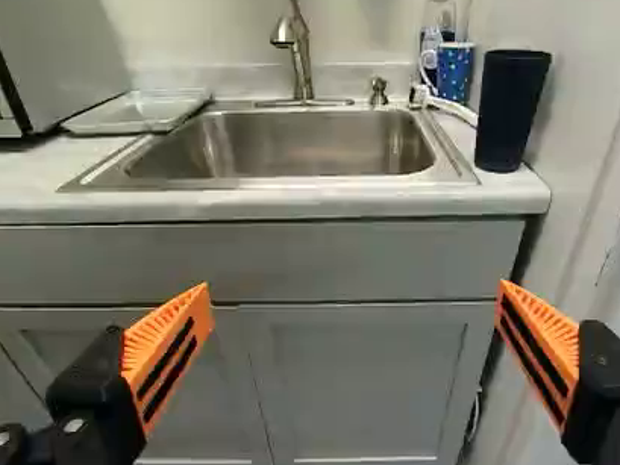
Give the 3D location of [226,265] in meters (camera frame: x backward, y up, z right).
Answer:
(-0.589, -0.051, -0.128)

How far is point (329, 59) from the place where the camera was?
946 mm

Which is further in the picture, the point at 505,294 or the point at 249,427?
the point at 249,427

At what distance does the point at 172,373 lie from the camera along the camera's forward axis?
15.5cm

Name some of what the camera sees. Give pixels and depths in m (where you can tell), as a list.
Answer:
- faucet (294, 52)
- tabletop (308, 200): 0.506 m

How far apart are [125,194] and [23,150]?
1.108ft

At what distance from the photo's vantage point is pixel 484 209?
484mm

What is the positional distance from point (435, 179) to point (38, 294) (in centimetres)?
66.3

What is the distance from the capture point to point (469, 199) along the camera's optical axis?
481mm

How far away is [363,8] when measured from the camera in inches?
34.20

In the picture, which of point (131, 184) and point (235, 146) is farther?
point (235, 146)

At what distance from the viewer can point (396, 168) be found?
87.5cm

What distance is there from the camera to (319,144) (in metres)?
0.91

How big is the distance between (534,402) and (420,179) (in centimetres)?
38.2

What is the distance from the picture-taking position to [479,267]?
0.56 meters

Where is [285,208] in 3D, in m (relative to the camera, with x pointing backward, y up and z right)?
(-0.514, 0.035, -0.033)

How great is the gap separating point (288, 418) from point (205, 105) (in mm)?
774

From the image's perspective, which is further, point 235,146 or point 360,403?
point 235,146
